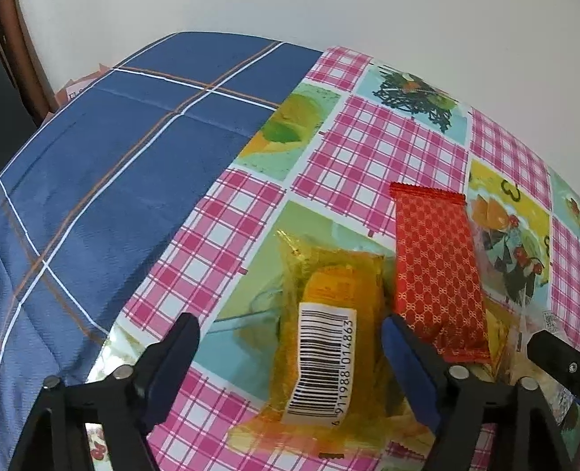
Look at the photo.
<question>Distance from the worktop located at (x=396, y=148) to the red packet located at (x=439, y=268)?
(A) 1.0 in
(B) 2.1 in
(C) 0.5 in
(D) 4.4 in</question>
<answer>D</answer>
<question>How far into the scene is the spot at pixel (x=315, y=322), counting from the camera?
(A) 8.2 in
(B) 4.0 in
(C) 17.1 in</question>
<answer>B</answer>
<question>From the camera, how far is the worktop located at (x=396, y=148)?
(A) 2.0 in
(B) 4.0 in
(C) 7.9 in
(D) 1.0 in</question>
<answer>C</answer>
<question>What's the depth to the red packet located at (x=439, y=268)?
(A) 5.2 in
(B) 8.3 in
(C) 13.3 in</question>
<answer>A</answer>
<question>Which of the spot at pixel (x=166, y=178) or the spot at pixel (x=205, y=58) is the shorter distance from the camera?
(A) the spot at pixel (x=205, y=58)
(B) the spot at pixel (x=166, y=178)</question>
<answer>B</answer>
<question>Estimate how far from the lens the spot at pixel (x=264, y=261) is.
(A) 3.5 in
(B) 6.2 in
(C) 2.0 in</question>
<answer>B</answer>
